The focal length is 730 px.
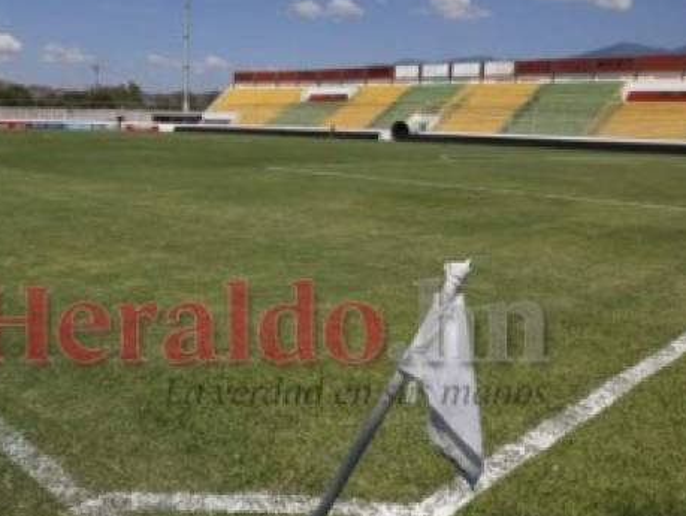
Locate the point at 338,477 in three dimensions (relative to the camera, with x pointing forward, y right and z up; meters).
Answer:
(1.93, -0.02, -0.58)

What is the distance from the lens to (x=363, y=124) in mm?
51464

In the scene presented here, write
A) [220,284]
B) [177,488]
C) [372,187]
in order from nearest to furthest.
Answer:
[177,488]
[220,284]
[372,187]

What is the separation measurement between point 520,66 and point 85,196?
43.8 metres

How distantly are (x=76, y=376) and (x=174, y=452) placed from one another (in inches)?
45.9

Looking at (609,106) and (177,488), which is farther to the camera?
(609,106)

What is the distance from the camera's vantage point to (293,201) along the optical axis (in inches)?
485

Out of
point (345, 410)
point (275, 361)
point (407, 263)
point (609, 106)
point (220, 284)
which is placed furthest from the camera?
point (609, 106)

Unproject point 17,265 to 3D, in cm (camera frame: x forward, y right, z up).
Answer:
(675, -315, -7)

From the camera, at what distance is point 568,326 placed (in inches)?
213

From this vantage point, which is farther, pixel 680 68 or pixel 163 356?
pixel 680 68

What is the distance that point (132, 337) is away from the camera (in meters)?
4.76

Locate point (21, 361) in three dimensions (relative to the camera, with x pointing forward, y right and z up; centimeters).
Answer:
(422, -194, -62)

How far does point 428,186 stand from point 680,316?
975cm

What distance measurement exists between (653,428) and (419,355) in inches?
93.6

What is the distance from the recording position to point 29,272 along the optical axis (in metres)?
6.46

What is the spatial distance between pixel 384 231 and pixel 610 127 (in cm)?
3457

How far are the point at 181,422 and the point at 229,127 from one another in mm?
53340

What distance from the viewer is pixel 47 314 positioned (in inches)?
204

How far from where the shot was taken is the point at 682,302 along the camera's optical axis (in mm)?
6257

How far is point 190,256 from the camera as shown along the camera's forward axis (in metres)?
7.49

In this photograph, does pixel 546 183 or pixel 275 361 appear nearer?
pixel 275 361

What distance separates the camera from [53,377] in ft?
13.1
